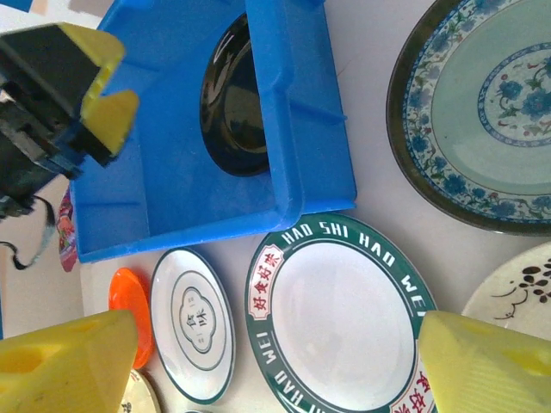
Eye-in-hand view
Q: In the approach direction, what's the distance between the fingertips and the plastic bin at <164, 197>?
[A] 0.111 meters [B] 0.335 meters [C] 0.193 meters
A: [B] 0.335 meters
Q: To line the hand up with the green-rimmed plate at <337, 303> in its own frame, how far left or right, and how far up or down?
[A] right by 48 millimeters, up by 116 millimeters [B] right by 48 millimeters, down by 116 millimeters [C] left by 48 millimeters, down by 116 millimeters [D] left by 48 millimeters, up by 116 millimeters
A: [B] right by 48 millimeters, down by 116 millimeters
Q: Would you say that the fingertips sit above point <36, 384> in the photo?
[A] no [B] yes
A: [B] yes
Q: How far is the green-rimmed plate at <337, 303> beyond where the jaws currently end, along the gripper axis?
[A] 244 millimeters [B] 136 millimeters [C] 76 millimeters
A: [B] 136 millimeters
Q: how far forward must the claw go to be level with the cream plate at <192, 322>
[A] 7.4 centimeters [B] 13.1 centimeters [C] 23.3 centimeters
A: [C] 23.3 centimeters
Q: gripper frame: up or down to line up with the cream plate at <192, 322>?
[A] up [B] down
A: [B] down
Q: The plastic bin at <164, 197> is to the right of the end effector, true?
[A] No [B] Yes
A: [A] No
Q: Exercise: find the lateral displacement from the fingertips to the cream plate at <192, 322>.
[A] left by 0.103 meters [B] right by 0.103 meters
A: [A] left by 0.103 meters
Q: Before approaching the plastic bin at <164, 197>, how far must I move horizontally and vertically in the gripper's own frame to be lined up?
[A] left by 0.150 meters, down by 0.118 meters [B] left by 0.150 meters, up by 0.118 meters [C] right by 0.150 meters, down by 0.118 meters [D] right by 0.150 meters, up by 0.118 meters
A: [A] left by 0.150 meters, down by 0.118 meters
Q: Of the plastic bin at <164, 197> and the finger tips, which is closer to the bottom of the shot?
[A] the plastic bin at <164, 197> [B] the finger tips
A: [B] the finger tips
